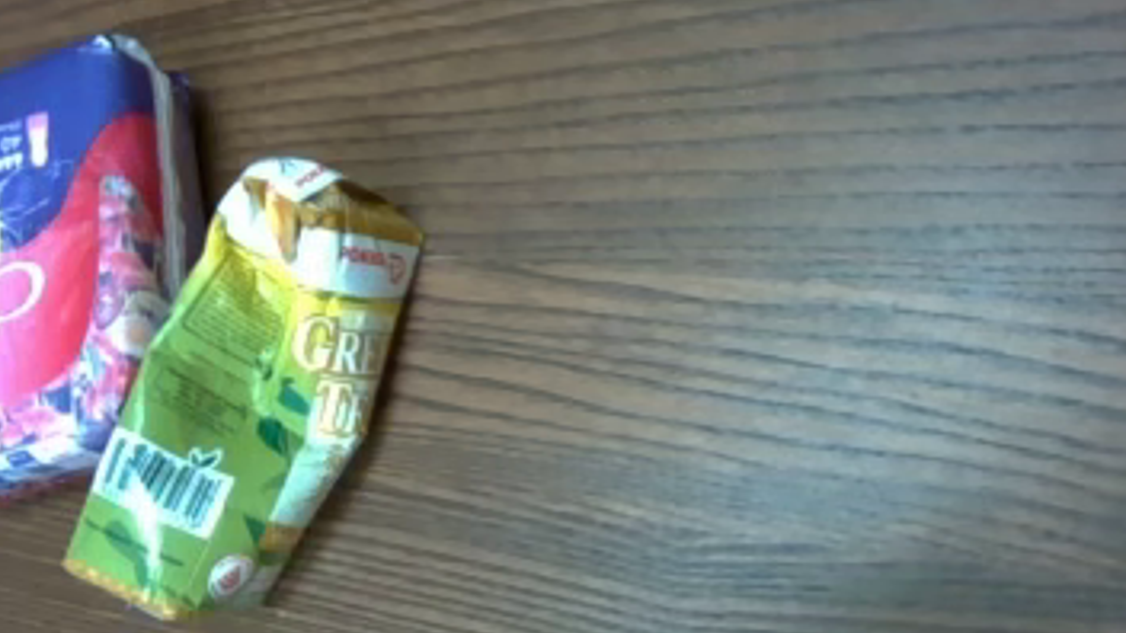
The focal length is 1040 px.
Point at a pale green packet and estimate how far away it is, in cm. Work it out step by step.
Position in the image: (247, 404)
Endpoints: (149, 612), (357, 187)
Span in the image = sqrt((357 - 149)^2 + (612 - 187)^2) = 473 px
Actual span ≈ 13.2 cm
Depth = focal length * actual span / span in the image = 1040 * 13.2 / 473 = 29.0 cm
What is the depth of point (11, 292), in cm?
29.8
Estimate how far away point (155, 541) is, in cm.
28.6
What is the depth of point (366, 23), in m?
0.339
